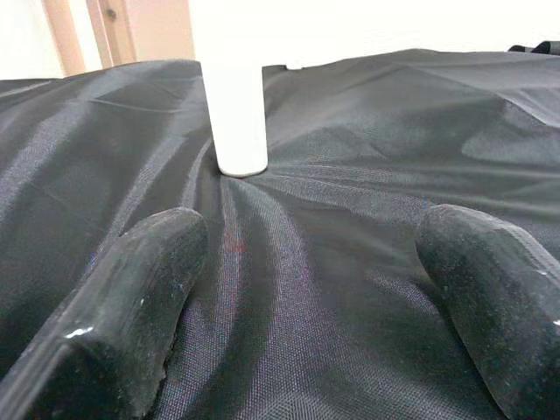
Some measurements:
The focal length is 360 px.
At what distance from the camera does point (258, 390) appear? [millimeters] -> 80 millimeters.
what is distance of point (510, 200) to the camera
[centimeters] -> 15.4 centimeters.
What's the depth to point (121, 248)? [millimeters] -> 70 millimeters.
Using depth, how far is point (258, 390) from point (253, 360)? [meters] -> 0.008 meters.
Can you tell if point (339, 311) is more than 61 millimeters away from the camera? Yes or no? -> Yes.
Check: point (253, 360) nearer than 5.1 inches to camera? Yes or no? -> Yes.
